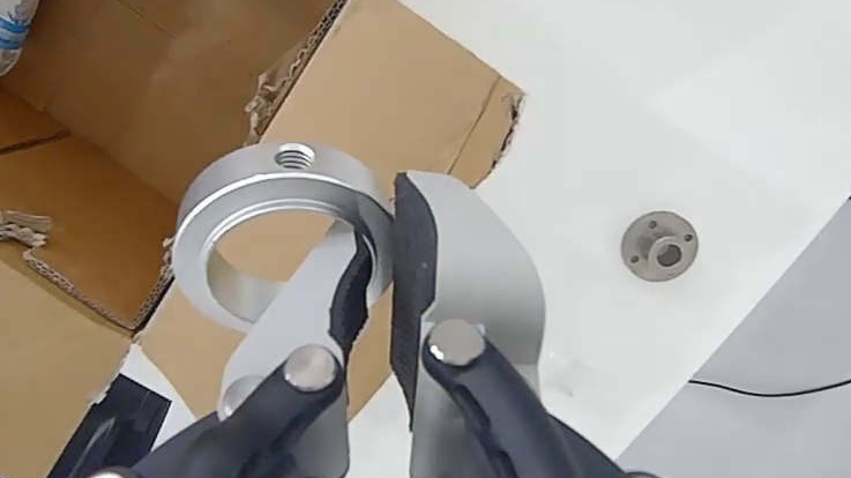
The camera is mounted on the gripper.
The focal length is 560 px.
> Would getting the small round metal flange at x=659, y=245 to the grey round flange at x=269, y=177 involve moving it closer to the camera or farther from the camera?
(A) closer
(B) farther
(A)
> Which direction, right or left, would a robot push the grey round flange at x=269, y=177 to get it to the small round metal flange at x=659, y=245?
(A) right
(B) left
(A)
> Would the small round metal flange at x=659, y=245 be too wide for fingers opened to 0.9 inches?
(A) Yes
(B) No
(A)
